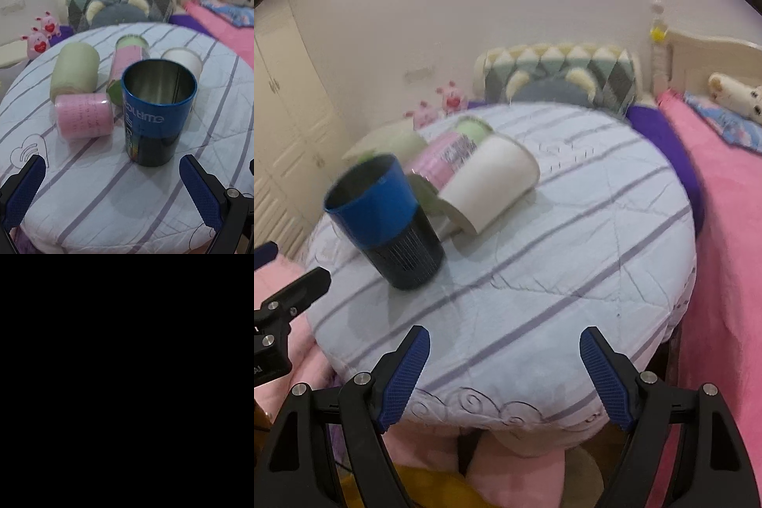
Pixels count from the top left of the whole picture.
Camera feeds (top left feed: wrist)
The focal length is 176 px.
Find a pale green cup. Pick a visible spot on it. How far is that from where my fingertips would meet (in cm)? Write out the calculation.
Where the fingertips would meet: at (111, 153), depth ≈ 13.1 cm
Pale green cup: at (74, 72), depth ≈ 25.1 cm
Forward = object depth − fingertip depth = 25.1 − 13.1 = 12.0 cm
Right of the fingertips ≈ -5.4 cm
Down from the fingertips ≈ -8.5 cm
Total distance = √(forward² + right² + down²) = √(12.0² + (-5.4)² + (-8.5)²) = 15.7 cm
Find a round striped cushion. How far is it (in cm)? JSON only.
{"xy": [229, 119], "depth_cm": 21.7}
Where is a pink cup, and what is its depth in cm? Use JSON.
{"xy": [84, 115], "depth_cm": 20.3}
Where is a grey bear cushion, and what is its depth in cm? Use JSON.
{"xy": [121, 11], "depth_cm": 84.6}
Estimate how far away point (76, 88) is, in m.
0.24
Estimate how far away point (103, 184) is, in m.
0.19
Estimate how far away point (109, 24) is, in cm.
87.1
